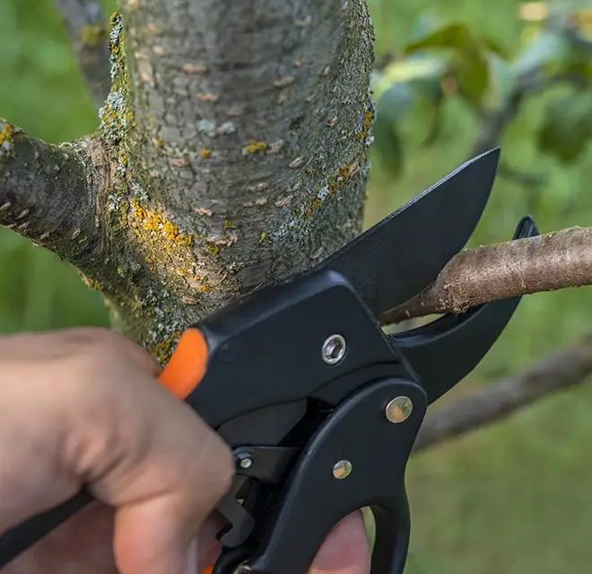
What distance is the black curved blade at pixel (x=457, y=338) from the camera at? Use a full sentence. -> The z-distance from the camera to the black curved blade at pixel (x=457, y=338) is 34.6 centimeters.
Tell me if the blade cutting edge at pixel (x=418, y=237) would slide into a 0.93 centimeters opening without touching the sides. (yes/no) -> no
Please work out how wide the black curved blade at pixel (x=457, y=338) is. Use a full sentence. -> The black curved blade at pixel (x=457, y=338) measures 1.8 centimeters across.
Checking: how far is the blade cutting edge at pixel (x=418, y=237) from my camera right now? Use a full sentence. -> Measured from the camera, the blade cutting edge at pixel (x=418, y=237) is 32.3 centimeters away.
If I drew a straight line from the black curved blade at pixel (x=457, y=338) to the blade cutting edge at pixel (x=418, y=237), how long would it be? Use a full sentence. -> The straight-line distance between the black curved blade at pixel (x=457, y=338) and the blade cutting edge at pixel (x=418, y=237) is 4.0 centimeters.
